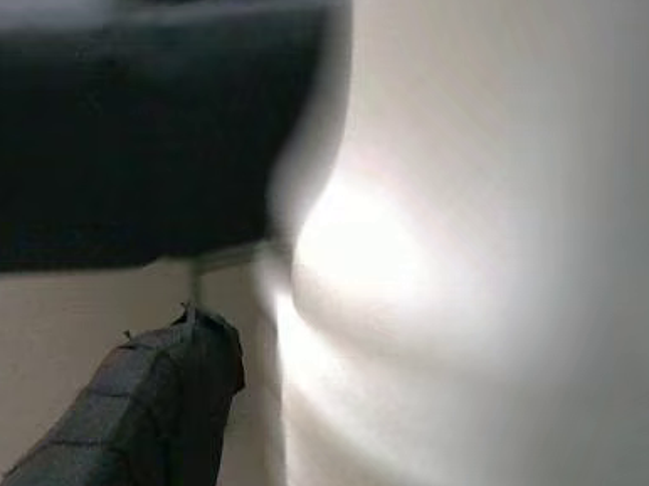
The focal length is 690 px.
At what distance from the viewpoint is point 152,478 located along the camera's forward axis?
74 millimetres

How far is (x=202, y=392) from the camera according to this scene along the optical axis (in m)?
0.087

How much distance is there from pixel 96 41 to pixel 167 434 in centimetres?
17.0

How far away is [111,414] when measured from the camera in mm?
73

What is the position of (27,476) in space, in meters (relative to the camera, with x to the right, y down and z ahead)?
(-0.027, 0.022, 0.066)

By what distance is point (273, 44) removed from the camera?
0.222 metres

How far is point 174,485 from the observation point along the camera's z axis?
7.9 cm

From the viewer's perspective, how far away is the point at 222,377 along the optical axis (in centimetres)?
9.4

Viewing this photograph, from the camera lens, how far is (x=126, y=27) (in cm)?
22.1

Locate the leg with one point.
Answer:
(617, 266)

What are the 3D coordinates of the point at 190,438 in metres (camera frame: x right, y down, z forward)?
(-0.016, 0.023, 0.084)

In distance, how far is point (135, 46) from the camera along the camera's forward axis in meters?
0.217
